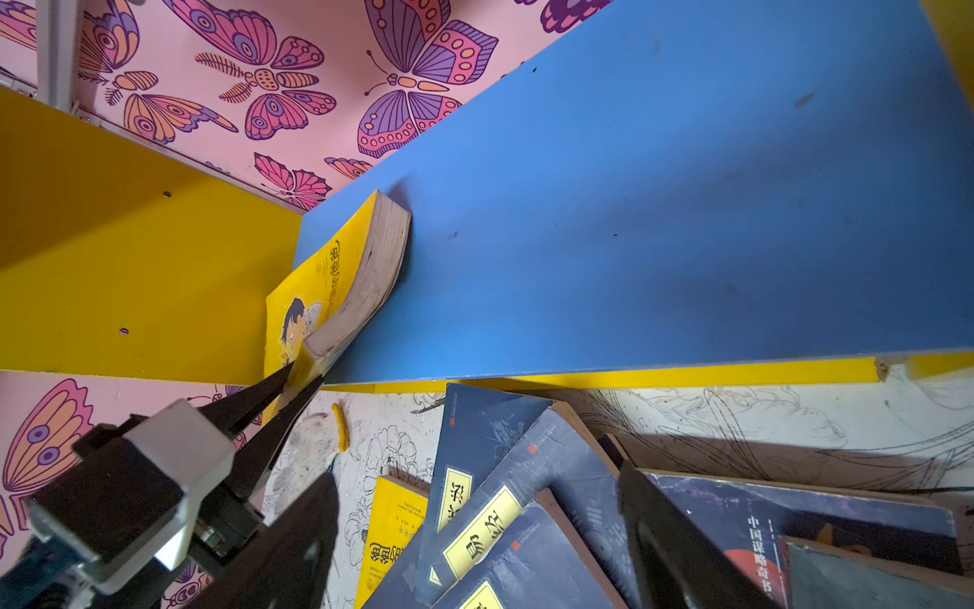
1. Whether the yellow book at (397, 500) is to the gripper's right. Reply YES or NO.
NO.
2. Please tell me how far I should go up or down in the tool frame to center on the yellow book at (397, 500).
Down 285 millimeters.
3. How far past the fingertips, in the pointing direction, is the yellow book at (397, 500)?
195 millimeters.
